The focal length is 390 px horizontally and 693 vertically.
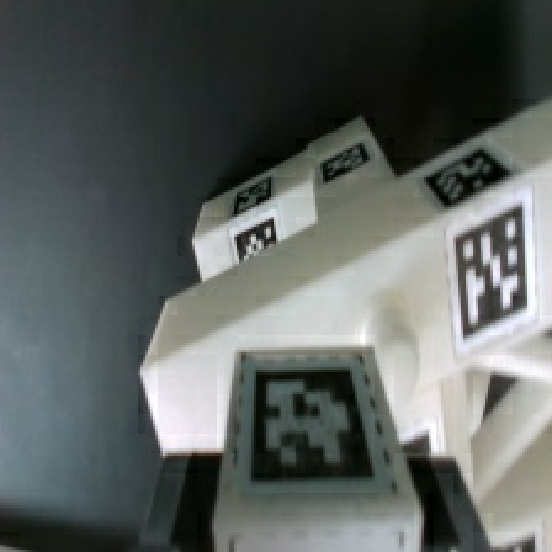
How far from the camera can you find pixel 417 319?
4.66 inches

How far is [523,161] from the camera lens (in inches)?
4.54

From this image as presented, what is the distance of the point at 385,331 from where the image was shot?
4.36 inches

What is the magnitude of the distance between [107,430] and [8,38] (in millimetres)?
137

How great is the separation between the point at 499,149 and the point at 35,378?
0.256 meters

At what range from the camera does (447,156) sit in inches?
5.35

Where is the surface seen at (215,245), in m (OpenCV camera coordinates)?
(-0.031, -0.007, 0.187)

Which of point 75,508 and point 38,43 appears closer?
point 38,43

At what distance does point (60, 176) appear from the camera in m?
0.214

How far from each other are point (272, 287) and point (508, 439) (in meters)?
0.091

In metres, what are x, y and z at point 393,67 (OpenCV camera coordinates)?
(0.058, -0.059, 0.201)

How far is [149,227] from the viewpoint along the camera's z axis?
0.220 meters

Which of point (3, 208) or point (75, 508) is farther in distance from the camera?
point (75, 508)

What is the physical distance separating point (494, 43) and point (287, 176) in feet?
0.367

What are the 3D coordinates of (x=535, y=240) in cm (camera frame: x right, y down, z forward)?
(7.5, -0.5, 11.4)

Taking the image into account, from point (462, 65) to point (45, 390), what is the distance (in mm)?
263

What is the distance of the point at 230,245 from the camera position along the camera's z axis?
0.615 ft

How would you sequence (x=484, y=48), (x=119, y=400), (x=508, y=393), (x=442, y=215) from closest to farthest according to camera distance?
1. (x=442, y=215)
2. (x=508, y=393)
3. (x=484, y=48)
4. (x=119, y=400)

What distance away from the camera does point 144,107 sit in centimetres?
20.6

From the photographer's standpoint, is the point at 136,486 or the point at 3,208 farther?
the point at 136,486

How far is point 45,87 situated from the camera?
0.670ft

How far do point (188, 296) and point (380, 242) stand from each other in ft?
0.225

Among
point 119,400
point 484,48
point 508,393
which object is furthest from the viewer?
point 119,400
